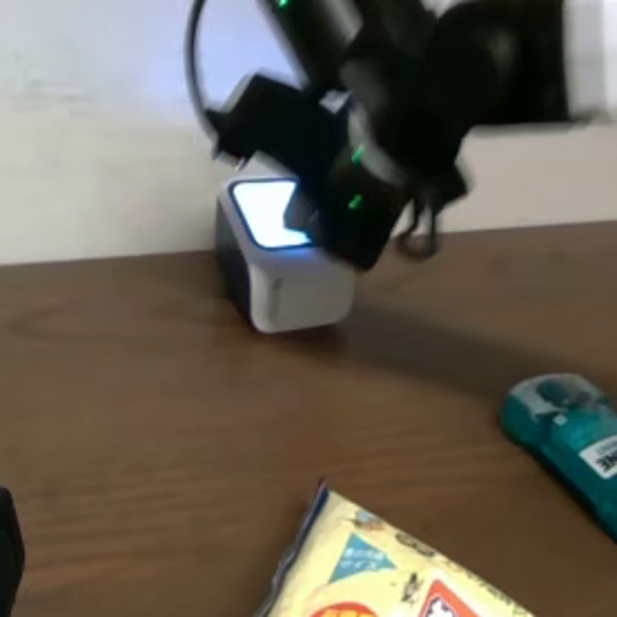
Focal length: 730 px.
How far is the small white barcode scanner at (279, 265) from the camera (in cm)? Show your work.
Actual size ≈ 13.8 cm
Edges: (225, 185), (318, 324)
Size in pixels = √((318 − 225)² + (324 − 185)²) = 167 px
Depth = focal length × actual size / size in pixels = 730 × 13.8 / 167 = 60.3 cm
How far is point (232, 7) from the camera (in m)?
0.601
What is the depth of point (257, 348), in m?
0.552
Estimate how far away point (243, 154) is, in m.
0.442
